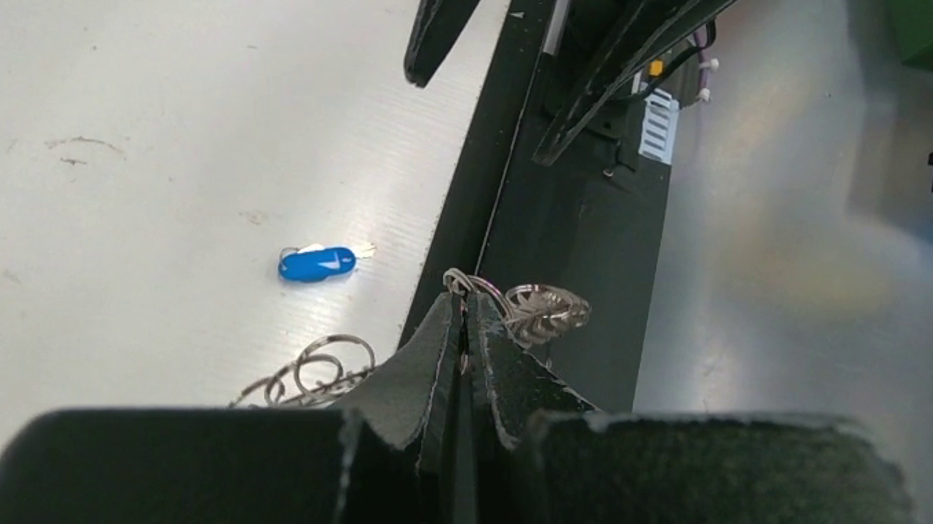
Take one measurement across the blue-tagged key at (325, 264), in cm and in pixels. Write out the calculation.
Physical size ~ 4.6 cm
Opposite edges: (280, 264), (355, 264)
Size in the image = 355 - 280 = 75 px
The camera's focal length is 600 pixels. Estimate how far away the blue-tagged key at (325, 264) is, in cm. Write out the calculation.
Distance from the camera = focal length * physical size / size in the image = 600 * 4.6 / 75 = 36.8 cm
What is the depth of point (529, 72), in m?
0.480
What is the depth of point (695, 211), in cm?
47.5
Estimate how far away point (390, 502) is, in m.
0.047
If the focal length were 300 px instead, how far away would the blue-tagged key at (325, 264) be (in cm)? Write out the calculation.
Distance from the camera = focal length * physical size / size in the image = 300 * 4.6 / 75 = 18.4 cm
